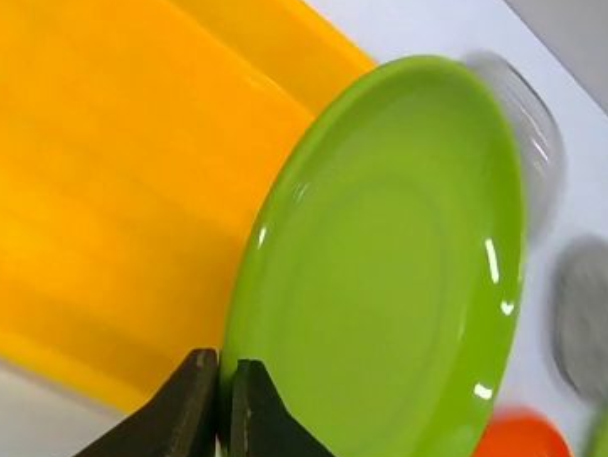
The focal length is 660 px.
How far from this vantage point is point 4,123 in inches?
13.19

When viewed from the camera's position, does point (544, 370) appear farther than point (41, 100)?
Yes

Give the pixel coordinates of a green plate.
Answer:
[386,257]

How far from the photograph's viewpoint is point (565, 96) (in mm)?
638

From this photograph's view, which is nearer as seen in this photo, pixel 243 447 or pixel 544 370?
pixel 243 447

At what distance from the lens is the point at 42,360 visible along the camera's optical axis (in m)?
0.27

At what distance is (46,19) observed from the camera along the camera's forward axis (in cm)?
35.7

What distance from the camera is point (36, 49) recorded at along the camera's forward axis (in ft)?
1.15

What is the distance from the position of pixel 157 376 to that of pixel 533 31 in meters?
0.46

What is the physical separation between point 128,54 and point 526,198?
35.4cm

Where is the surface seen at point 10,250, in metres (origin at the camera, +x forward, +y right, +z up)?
(0.327, -0.149, -0.011)

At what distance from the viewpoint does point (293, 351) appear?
16.9cm

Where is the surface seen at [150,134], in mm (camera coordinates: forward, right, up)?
(383, -89, 54)

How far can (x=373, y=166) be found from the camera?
180mm

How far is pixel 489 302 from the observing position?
0.770ft

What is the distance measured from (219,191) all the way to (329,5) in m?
0.17

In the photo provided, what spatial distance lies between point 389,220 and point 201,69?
25.4 centimetres

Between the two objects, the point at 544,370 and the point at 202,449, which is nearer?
the point at 202,449
